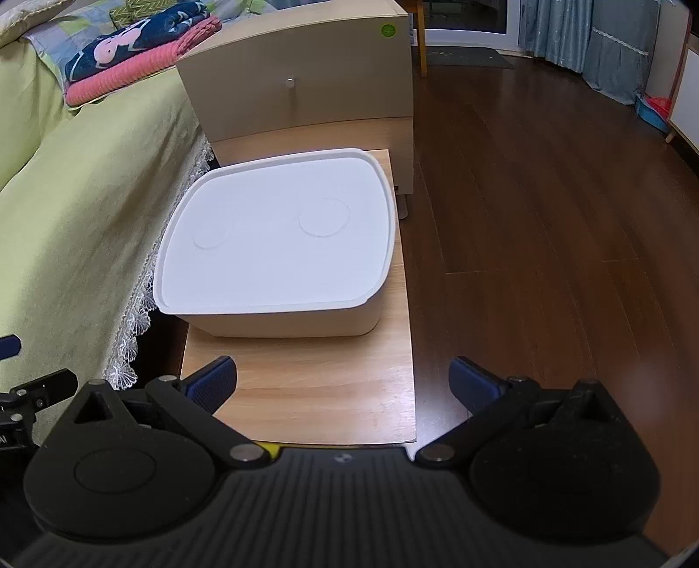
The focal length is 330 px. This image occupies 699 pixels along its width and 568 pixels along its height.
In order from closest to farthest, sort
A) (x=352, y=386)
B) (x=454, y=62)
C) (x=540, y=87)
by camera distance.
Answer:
1. (x=352, y=386)
2. (x=540, y=87)
3. (x=454, y=62)

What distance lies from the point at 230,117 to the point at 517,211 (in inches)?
28.44

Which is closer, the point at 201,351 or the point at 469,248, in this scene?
the point at 201,351

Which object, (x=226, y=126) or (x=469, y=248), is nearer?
(x=226, y=126)

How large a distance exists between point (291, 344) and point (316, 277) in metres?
0.125

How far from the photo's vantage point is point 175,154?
635 millimetres

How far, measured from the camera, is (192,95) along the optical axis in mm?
458

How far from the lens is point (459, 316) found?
61.1cm

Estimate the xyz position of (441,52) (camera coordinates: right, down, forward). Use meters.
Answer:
(0.598, -1.433, 1.591)

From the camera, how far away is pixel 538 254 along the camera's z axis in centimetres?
67.3

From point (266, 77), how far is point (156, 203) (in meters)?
0.340

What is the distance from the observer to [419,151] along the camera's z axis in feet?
3.078

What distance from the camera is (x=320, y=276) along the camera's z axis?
320 millimetres

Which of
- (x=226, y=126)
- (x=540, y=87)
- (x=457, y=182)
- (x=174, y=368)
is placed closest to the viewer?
(x=226, y=126)

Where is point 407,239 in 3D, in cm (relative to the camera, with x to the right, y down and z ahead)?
(14.3, -9.4, 73.9)

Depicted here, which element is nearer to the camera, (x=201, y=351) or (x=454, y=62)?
(x=201, y=351)

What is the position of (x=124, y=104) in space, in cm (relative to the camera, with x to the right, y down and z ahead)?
(-50.7, -40.2, 52.6)

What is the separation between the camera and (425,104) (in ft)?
3.758

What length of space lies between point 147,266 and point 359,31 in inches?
21.87

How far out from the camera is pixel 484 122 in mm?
1035

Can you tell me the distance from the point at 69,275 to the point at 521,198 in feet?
3.354

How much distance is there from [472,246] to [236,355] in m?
0.565

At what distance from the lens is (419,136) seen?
997mm
